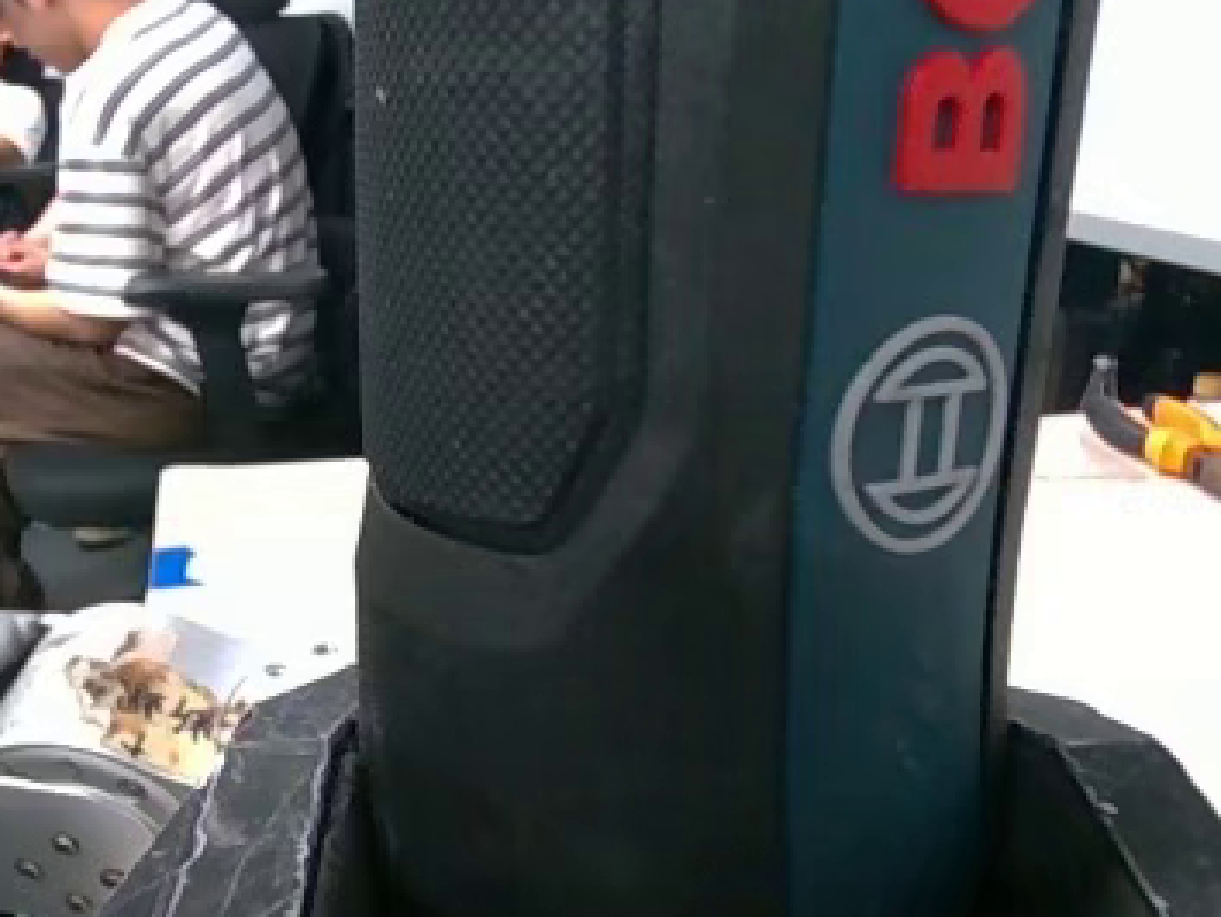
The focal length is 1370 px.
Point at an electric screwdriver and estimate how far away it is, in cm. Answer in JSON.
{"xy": [729, 15], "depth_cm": 5.5}
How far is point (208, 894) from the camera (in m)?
0.067
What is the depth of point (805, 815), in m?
0.067
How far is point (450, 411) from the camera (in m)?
0.066
